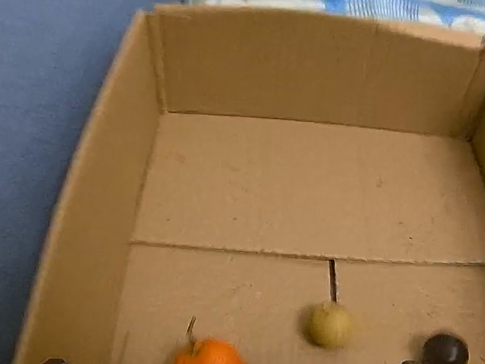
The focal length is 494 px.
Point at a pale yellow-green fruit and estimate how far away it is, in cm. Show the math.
Position in the image: (325, 325)
Endpoints: (302, 333), (350, 320)
Size in pixels = sqrt((350 - 302)^2 + (333 - 320)^2) = 50 px
Real size ≈ 2.9 cm
Depth = focal length * real size / size in pixels = 494 * 2.9 / 50 = 28.7 cm
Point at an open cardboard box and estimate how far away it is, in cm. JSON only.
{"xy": [92, 228], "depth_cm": 24.9}
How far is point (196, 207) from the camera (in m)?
0.34
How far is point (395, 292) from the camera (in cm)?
30.5
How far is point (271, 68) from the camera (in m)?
0.35
